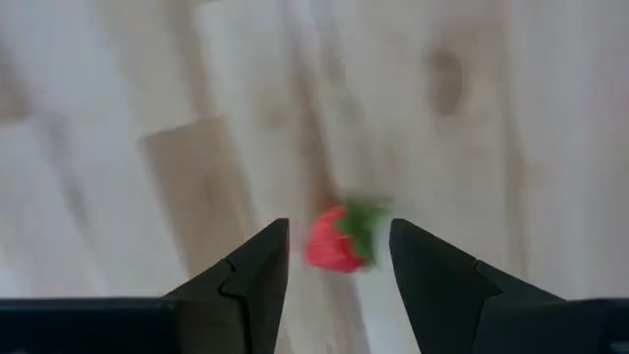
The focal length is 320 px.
Operator: How far from the tips of my gripper is the strawberry seen at (339, 245)?
Robot: Distance is 1.8 inches.
